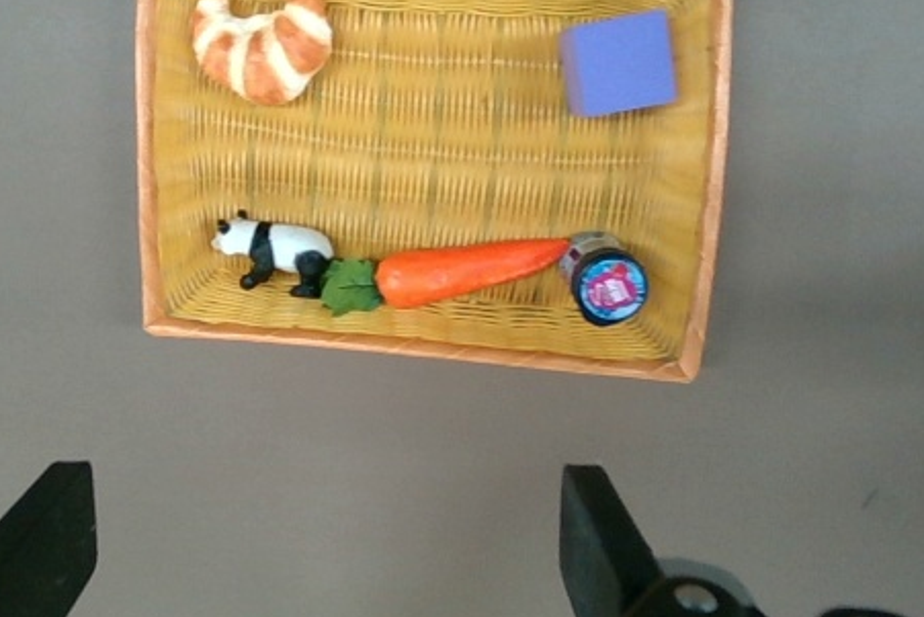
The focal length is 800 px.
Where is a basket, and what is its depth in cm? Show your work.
Pixel: (433, 136)
Endpoints: (138, 130), (722, 172)
Size in the image = sqrt((722 - 138)**2 + (172 - 130)**2) = 586 px
True size ~ 39.8 cm
Depth = focal length * true size / size in the image = 800 * 39.8 / 586 = 54.3 cm
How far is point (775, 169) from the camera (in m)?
0.583
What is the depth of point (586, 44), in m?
0.519
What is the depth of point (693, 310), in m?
0.536
